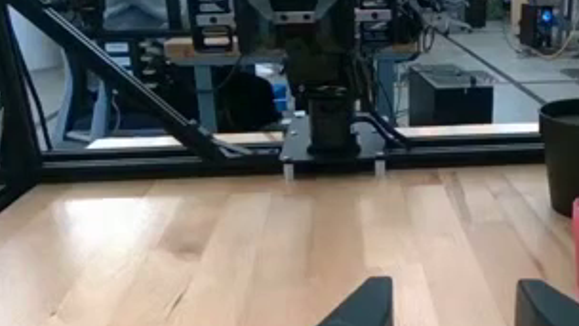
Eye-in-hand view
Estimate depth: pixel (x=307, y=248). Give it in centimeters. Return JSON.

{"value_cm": 55.7}

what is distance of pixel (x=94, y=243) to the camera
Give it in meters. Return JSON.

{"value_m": 0.608}

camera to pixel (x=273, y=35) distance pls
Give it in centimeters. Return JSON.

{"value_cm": 56.3}

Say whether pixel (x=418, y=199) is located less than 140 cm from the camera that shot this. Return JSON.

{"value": true}

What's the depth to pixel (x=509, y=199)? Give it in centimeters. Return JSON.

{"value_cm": 62.4}

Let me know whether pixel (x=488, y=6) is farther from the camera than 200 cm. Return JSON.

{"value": true}

